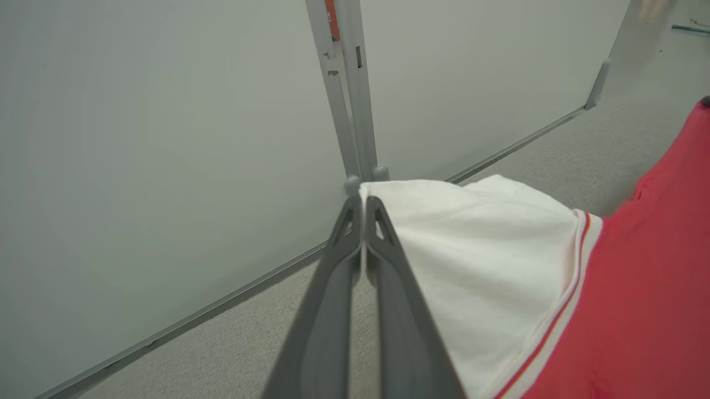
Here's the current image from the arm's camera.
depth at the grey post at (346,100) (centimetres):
48.6
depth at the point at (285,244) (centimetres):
61.3
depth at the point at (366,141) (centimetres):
55.5
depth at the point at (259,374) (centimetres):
23.7
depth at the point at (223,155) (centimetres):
44.2
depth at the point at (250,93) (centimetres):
41.0
